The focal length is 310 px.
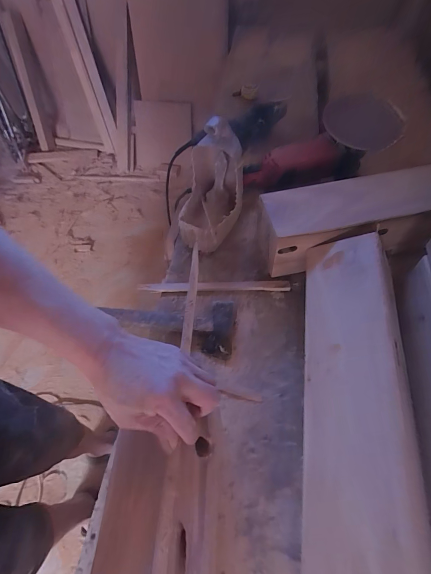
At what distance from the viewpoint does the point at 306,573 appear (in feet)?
1.08

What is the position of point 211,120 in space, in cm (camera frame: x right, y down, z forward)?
(-0.6, -28.7, 54.0)

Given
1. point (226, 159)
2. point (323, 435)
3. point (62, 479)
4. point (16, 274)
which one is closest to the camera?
point (16, 274)

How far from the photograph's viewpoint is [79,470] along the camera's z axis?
3.493 ft

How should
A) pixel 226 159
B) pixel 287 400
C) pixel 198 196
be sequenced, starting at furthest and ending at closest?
pixel 198 196, pixel 226 159, pixel 287 400

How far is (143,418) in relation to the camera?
1.039 ft

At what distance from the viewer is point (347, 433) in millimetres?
374

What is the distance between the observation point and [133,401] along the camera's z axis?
304 mm

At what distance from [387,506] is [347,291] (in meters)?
0.27

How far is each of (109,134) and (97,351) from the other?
236.4 centimetres

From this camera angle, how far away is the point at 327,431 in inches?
15.14

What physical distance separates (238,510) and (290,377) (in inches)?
7.86

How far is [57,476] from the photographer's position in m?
1.06

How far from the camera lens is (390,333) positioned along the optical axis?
1.410 feet

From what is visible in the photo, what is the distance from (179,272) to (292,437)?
1.209ft

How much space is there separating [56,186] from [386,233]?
6.965 feet

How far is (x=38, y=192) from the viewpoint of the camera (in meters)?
2.05

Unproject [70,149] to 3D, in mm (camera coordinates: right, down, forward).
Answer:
(-1090, -1030, 2348)

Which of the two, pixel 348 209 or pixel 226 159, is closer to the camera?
pixel 348 209

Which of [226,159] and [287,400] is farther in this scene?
[226,159]

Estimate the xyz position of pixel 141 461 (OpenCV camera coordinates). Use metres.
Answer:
(-0.083, 0.196, 0.350)

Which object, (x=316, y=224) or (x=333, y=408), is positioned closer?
(x=333, y=408)

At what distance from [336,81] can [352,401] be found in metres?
1.47
